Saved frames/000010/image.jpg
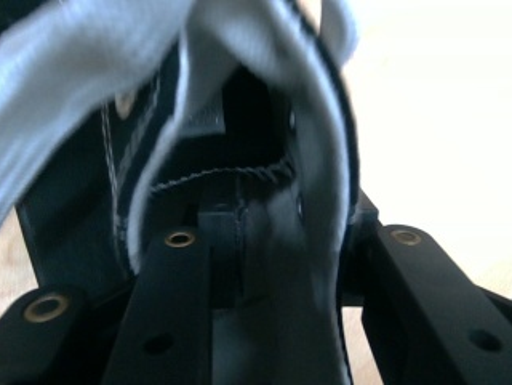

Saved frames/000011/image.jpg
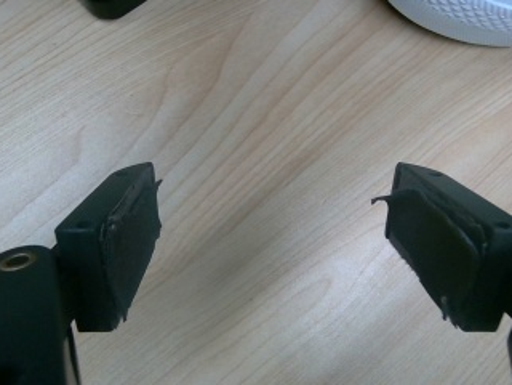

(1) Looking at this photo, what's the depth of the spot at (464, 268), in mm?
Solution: 75 mm
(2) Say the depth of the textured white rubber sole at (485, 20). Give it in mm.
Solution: 179 mm
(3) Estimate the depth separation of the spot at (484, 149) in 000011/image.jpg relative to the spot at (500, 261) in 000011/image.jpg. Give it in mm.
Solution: 117 mm
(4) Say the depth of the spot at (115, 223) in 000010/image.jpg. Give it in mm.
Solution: 96 mm
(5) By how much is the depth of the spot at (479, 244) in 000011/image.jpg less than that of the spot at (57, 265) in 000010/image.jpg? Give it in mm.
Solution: 21 mm
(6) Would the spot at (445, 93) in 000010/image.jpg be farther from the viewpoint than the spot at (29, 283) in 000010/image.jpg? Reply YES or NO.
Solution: YES
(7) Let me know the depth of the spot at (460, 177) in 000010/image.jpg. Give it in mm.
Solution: 152 mm
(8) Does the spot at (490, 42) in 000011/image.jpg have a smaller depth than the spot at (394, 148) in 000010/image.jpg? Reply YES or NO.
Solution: NO
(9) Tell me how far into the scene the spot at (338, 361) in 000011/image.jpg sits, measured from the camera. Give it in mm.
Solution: 159 mm
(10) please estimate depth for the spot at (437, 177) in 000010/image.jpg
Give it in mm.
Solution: 149 mm
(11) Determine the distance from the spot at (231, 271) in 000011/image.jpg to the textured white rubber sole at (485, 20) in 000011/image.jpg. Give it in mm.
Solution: 180 mm
